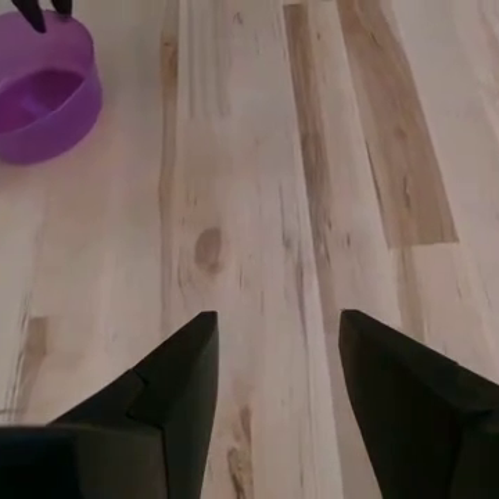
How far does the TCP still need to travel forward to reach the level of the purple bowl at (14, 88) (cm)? 28.9
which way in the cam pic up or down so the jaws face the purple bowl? up
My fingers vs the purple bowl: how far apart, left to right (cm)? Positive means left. +19.6
